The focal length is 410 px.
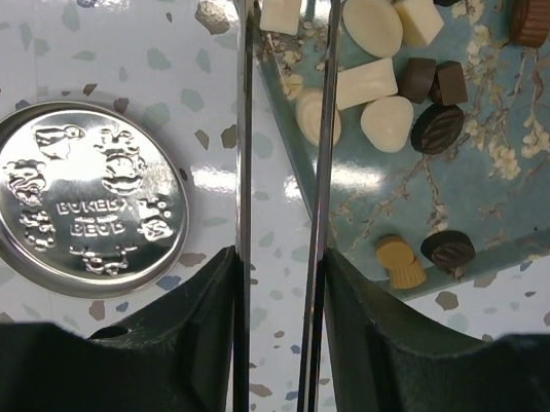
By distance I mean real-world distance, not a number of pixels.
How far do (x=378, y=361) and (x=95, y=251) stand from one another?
0.875 ft

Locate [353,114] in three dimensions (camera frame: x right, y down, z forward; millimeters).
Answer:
(49, -58, 255)

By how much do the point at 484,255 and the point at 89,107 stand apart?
0.289 meters

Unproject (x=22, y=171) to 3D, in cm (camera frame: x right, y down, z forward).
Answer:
(-16.5, -2.3, 26.5)

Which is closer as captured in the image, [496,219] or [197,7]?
[197,7]

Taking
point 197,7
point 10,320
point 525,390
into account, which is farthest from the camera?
point 10,320

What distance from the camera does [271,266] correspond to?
0.984ft

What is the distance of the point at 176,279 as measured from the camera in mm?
301

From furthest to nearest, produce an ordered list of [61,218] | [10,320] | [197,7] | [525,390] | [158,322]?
1. [10,320]
2. [61,218]
3. [197,7]
4. [158,322]
5. [525,390]

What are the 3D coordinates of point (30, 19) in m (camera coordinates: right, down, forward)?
(-0.142, -0.108, 0.235)

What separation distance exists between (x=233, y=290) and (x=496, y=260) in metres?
0.236

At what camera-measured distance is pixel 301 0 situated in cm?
21.6

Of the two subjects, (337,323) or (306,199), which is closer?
(337,323)

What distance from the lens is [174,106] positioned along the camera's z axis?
256mm

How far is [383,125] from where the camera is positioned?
240 mm

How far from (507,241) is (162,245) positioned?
0.252 meters

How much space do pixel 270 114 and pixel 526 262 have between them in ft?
0.749

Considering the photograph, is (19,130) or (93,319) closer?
(19,130)

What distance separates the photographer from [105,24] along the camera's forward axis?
0.237 metres

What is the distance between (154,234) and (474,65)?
23.7 cm

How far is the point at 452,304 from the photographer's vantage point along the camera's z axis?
1.046ft

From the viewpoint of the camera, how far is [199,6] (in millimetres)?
236

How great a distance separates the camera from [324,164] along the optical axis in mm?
147
